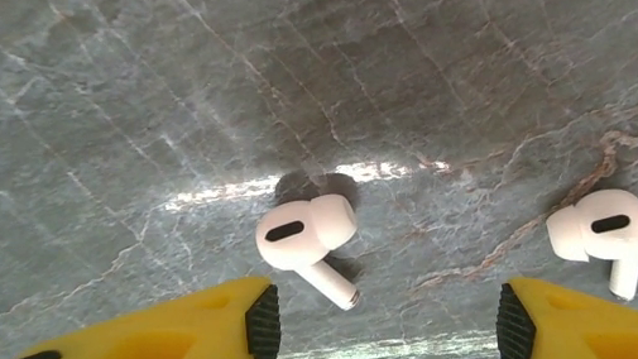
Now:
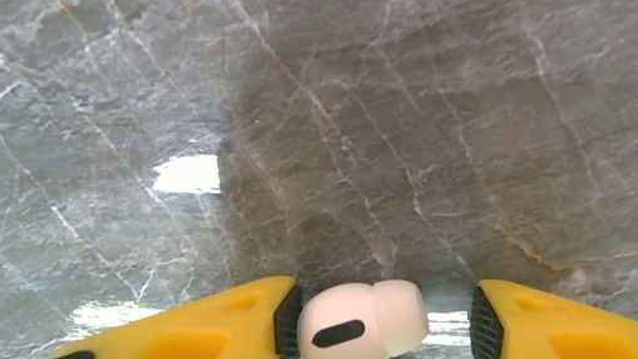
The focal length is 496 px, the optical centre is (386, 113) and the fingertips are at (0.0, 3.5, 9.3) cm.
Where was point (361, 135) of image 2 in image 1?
[285, 85]
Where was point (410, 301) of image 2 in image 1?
[342, 210]
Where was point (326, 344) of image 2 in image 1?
[275, 239]
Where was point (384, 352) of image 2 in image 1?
[323, 247]
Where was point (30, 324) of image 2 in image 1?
[60, 274]
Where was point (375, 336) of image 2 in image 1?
[314, 235]
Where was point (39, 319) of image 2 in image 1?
[67, 269]
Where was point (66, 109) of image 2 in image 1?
[72, 93]
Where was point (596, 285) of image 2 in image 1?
[481, 181]
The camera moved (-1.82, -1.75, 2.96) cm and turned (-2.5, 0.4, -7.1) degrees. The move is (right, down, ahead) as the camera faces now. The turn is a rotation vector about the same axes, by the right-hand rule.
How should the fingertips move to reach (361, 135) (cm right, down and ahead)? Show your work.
Match in image 1: (285, 85)
Lens distortion: small
With the camera's turn undone = (285, 85) rotated by (2.5, -0.4, 7.1) degrees = (287, 51)
Disparity in y = 51 - 135 = -84 px
Pixels from centre = 51 - 113 = -62 px
Depth = (focal length * move down - pixels from centre * move ahead) / disparity = (496 * (-1.75) - (-62) * 2.96) / (-84) = (-868 - (-183.52)) / (-84) = -684.48 / (-84) = 8.1 cm
Right of the camera = (x - centre x) * depth / focal length = (361 - 386) * 8.1 / 496 = -0.4 cm
Down from the camera = (y - centre y) * depth / focal length = (135 - 113) * 8.1 / 496 = 0.4 cm
Offset = (right, down, depth) - fingertips = (-0.4, 0.4, 8.1) - (0.0, 3.5, 9.3) = (-0.4, -3.1, -1.2) cm
Between the fingers? no
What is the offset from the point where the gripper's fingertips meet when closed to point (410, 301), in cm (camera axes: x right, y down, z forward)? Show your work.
Match in image 1: (342, 210)
Lens distortion: small
With the camera's turn undone = (342, 210) rotated by (2.5, -0.4, 7.1) degrees = (329, 181)
Disparity in y = 181 - 301 = -120 px
Pixels from centre = 181 - 113 = 68 px
Depth = (focal length * move down - pixels from centre * move ahead) / disparity = (496 * (-1.75) - 68 * 2.96) / (-120) = (-868 - 201.28) / (-120) = -1069.28 / (-120) = 8.9 cm
Right of the camera = (x - centre x) * depth / focal length = (410 - 386) * 8.9 / 496 = 0.4 cm
Down from the camera = (y - centre y) * depth / focal length = (301 - 113) * 8.9 / 496 = 3.4 cm
Offset = (right, down, depth) - fingertips = (0.4, 3.4, 8.9) - (0.0, 3.5, 9.3) = (0.4, -0.1, -0.4) cm
Between the fingers? yes
